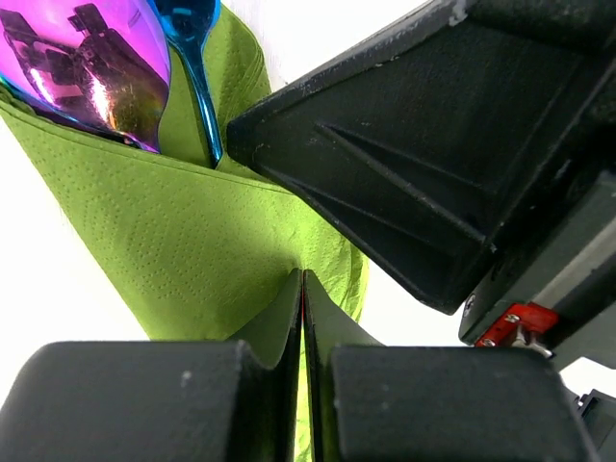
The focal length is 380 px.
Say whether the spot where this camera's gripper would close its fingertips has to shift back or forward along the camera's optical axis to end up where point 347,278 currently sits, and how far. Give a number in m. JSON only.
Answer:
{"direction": "forward", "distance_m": 0.022}

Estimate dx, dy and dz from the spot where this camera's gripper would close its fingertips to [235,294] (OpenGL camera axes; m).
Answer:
(-0.021, -0.002, 0.022)

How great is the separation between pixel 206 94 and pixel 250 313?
73 millimetres

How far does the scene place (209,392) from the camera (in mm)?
32

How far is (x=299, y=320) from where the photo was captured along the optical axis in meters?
0.103

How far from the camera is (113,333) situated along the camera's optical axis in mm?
121

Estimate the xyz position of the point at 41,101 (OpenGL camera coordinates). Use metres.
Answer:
(-0.059, 0.029, -0.082)

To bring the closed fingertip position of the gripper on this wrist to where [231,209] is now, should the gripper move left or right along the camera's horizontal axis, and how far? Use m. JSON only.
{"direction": "left", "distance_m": 0.020}

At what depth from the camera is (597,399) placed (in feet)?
1.161

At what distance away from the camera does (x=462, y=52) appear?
65 mm

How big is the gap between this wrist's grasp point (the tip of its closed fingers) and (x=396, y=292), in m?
0.088

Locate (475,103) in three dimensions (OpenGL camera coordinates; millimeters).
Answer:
(31, 24, -70)

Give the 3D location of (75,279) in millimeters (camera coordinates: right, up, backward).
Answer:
(-67, -13, -108)

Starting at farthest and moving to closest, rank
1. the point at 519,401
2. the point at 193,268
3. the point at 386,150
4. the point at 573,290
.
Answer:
the point at 193,268 > the point at 386,150 > the point at 573,290 > the point at 519,401

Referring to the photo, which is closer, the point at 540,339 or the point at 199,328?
the point at 540,339

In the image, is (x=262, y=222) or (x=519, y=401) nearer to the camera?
(x=519, y=401)

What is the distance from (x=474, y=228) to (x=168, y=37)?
88 millimetres

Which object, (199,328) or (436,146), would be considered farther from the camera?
(199,328)

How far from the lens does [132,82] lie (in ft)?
0.305

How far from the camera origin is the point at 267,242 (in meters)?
0.132

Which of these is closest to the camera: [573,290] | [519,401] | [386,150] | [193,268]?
[519,401]

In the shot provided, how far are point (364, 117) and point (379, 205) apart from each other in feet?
0.077

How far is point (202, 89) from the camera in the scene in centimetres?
10.6

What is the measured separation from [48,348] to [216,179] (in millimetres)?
79

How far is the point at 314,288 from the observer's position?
12.4 cm

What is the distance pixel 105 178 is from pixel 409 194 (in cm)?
7.3

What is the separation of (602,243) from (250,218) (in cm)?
9.2
